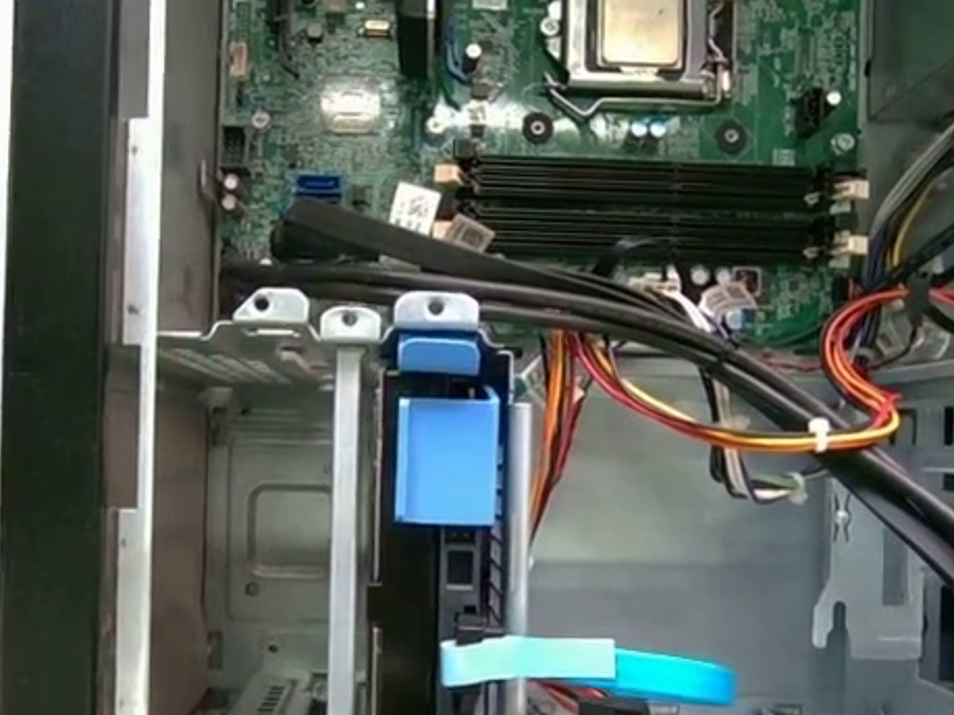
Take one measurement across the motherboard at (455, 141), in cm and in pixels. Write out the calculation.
Real span ≈ 24.3 cm
Opposite edges: (223, 141), (857, 141)
Span in the image = 857 - 223 = 634 px
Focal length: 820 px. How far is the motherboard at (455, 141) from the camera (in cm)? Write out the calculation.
Distance from the camera = focal length × real span / span in the image = 820 × 24.3 / 634 = 31.4 cm
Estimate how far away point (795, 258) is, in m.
0.31
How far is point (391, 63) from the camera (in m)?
0.31
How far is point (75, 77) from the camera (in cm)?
15.3
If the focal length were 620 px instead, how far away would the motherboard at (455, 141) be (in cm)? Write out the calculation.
Distance from the camera = focal length × real span / span in the image = 620 × 24.3 / 634 = 23.8 cm
